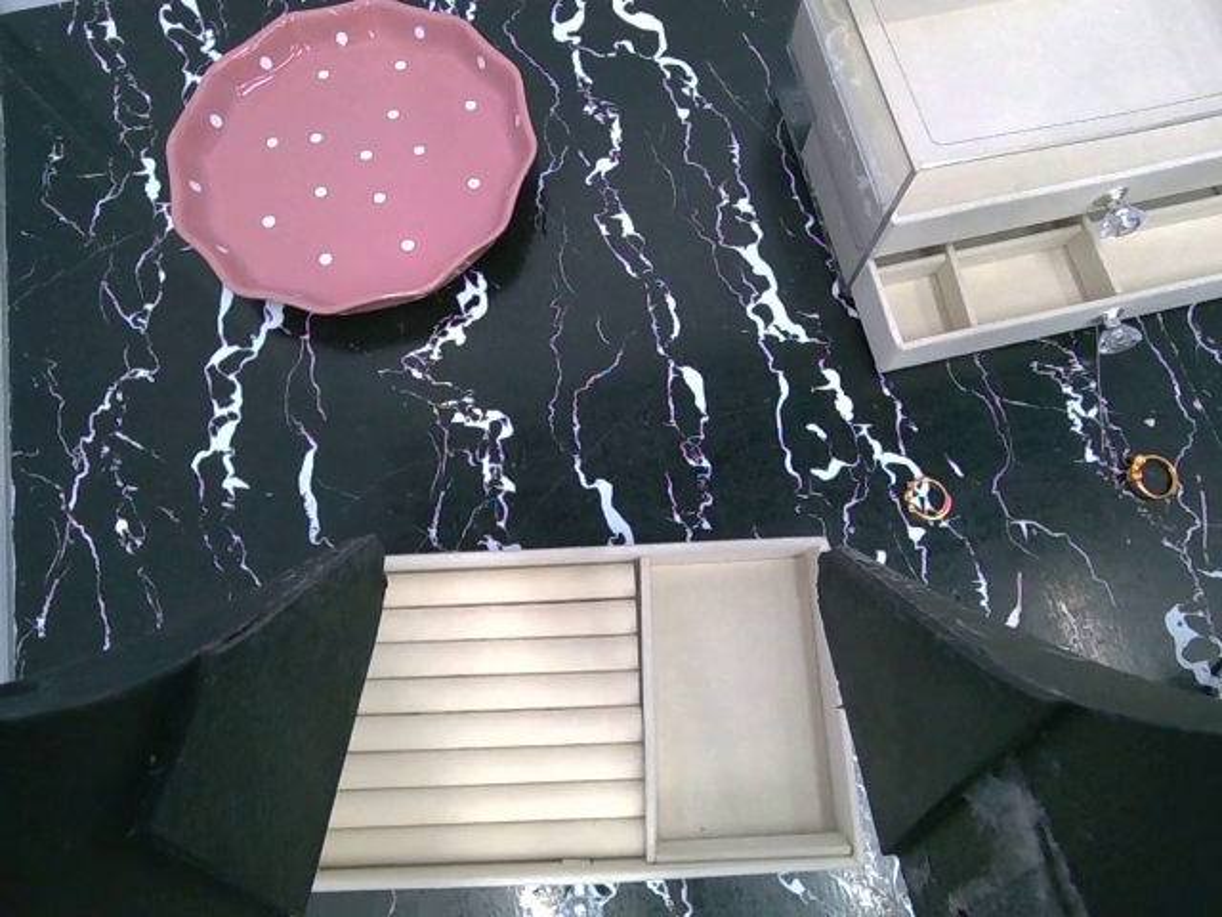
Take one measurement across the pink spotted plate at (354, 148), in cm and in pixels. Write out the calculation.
Physical size ~ 19.1 cm
Edges: (172, 193), (528, 122)
Size in pixels = sqrt((528 - 172)**2 + (193 - 122)**2) = 363 px
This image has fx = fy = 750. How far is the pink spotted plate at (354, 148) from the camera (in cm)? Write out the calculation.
Depth = focal length * physical size / size in pixels = 750 * 19.1 / 363 = 39.5 cm
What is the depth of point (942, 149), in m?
0.292
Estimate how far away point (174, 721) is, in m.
0.078
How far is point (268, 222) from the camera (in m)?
0.397
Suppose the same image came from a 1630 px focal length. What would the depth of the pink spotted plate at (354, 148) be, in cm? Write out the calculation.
Depth = focal length * physical size / size in pixels = 1630 * 19.1 / 363 = 85.8 cm
